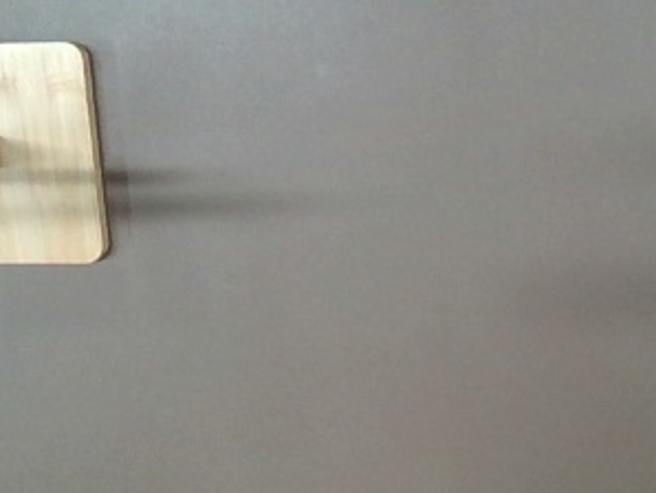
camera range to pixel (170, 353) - 678 mm.
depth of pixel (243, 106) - 625 mm.
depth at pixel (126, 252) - 664 mm.
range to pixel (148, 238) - 659 mm.
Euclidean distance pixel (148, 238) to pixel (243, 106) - 124 mm.
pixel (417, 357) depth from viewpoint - 650 mm.
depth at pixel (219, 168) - 638 mm.
